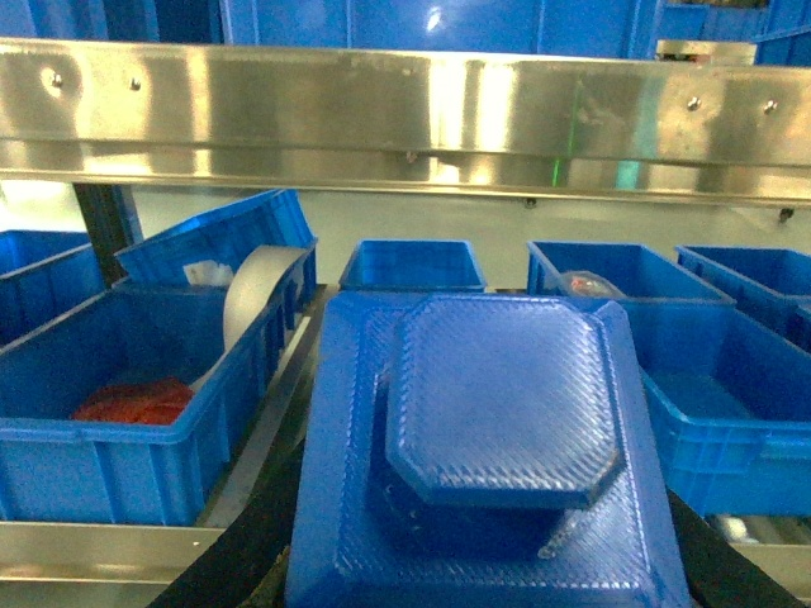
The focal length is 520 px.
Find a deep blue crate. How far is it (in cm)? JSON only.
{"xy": [444, 392], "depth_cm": 6.1}
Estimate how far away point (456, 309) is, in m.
0.07
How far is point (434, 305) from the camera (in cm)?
6.6
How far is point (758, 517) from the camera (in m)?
0.73
